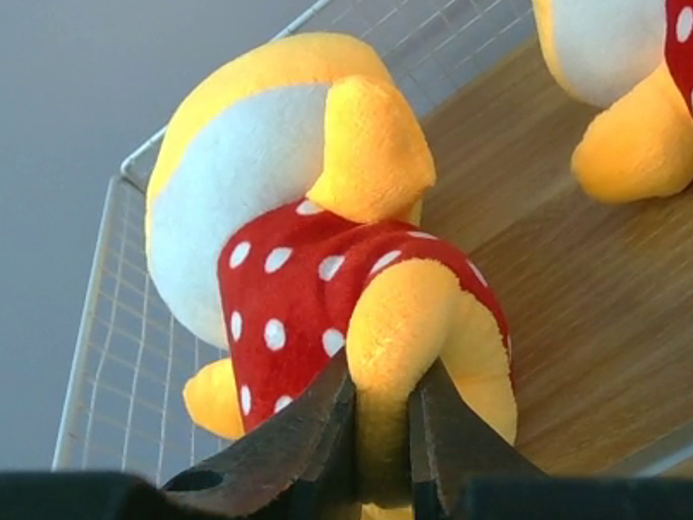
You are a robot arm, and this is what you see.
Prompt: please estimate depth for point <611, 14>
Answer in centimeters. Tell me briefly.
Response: From the viewpoint of this photo, point <611, 14> is 18.0 centimeters away.

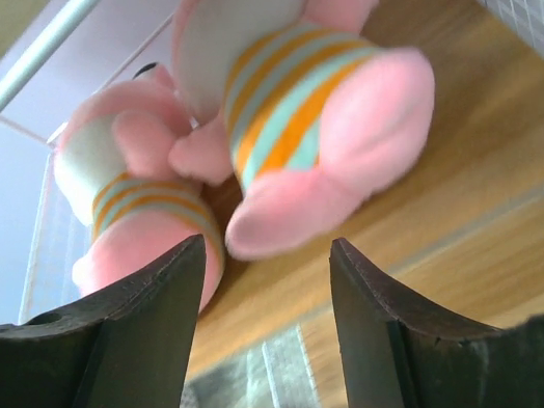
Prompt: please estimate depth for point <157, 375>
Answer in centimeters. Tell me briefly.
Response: From the viewpoint of this photo, point <157, 375> is 9.5 centimeters away.

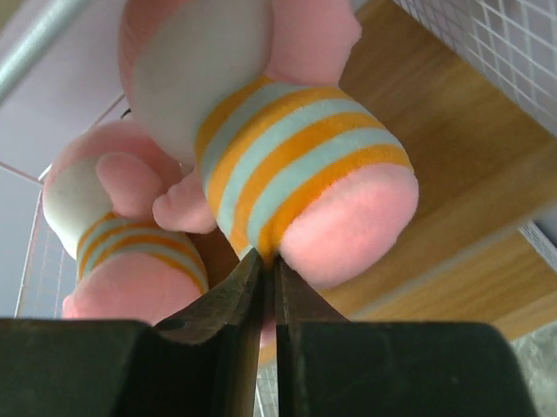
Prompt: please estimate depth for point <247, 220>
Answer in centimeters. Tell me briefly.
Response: From the viewpoint of this photo, point <247, 220> is 12.6 centimeters away.

